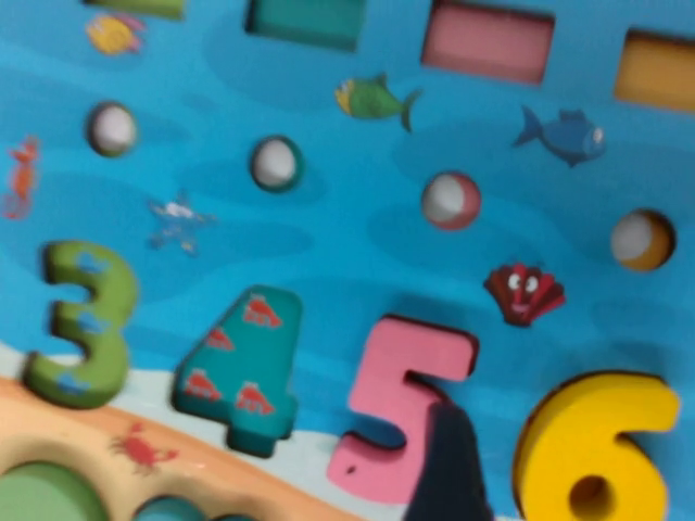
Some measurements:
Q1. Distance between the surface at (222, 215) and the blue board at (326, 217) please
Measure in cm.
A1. 2.5

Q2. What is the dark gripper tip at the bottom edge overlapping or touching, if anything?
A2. It overlaps the pink number piece, but contact is unclear.

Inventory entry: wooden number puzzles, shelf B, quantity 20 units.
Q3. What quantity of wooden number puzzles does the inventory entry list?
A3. The entry lists 20 units.

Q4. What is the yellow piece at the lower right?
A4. A number six puzzle piece.

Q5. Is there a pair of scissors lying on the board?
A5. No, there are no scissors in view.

